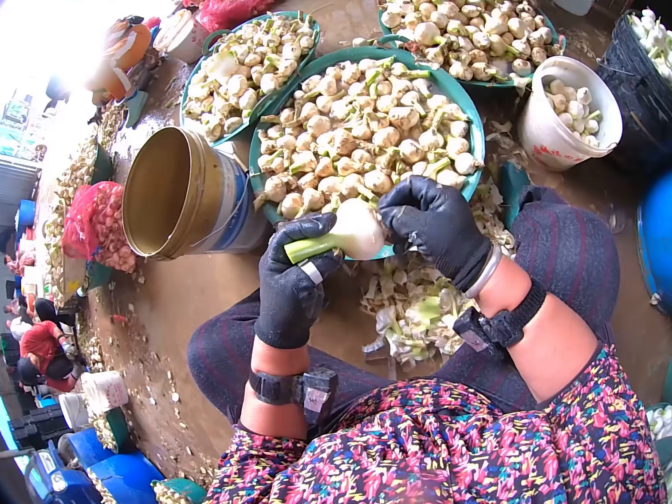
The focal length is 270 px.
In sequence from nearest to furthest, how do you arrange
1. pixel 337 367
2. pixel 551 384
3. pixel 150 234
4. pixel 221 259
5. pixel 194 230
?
pixel 551 384 → pixel 337 367 → pixel 194 230 → pixel 150 234 → pixel 221 259

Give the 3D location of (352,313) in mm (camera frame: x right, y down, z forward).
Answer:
(44, 168, 729)

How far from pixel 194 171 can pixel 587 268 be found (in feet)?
2.085

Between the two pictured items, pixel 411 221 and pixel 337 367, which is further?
pixel 337 367

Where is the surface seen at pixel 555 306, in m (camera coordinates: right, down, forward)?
(0.203, 0.052, 0.190)

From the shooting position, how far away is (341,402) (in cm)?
36.6

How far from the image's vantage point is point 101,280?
105.5 centimetres

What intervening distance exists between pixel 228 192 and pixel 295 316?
423mm

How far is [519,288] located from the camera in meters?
0.202

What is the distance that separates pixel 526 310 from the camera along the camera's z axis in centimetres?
19.9

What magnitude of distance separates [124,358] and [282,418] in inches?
53.70

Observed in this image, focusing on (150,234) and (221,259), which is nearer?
(150,234)

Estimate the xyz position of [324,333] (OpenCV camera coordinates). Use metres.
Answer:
(-0.033, 0.232, 0.759)

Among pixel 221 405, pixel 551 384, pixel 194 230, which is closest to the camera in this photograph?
pixel 551 384

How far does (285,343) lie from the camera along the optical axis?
271mm

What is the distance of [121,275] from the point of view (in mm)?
1046

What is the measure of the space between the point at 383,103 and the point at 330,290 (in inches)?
19.89

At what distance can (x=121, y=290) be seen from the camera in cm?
105.3

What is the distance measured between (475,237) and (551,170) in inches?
24.38

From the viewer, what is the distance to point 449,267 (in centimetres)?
23.0

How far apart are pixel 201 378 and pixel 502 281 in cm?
40.9

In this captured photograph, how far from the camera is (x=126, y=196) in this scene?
0.547 meters

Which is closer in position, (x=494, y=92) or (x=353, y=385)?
(x=353, y=385)
